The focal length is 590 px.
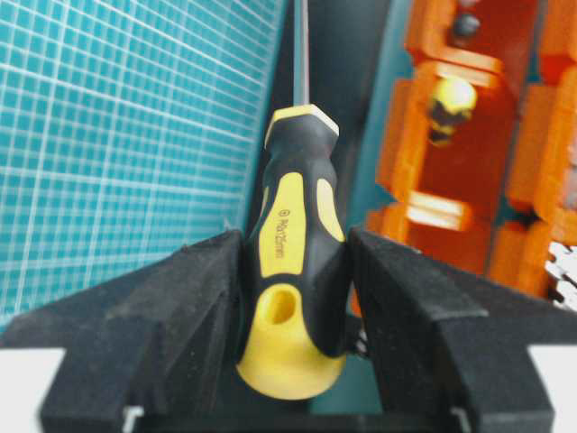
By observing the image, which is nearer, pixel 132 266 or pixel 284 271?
pixel 284 271

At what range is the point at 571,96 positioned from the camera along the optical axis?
0.380m

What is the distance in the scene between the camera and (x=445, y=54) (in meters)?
0.411

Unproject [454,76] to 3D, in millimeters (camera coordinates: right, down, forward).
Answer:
(121, -106, 416)

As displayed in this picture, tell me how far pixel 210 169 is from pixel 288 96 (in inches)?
5.50

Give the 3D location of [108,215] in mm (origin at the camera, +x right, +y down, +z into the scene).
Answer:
(-108, -6, 360)

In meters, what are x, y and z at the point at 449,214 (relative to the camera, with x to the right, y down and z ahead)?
(0.119, -0.008, 0.424)

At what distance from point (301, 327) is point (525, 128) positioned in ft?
1.093

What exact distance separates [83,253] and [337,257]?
0.796ft

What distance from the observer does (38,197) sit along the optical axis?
1.007 feet

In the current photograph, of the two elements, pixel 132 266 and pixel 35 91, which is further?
pixel 132 266

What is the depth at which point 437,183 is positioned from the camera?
562 mm

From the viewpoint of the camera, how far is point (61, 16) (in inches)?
11.59

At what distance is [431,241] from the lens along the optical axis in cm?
54.9

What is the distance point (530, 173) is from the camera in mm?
398

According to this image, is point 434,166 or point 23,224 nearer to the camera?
point 23,224

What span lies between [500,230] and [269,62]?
237 mm

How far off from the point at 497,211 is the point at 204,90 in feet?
0.930

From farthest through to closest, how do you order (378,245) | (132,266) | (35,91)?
(132,266), (35,91), (378,245)

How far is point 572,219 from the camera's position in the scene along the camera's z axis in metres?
0.385

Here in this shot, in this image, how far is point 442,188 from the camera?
559 mm

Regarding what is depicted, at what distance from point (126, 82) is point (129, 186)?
0.064 meters

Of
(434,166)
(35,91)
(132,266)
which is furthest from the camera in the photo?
(434,166)
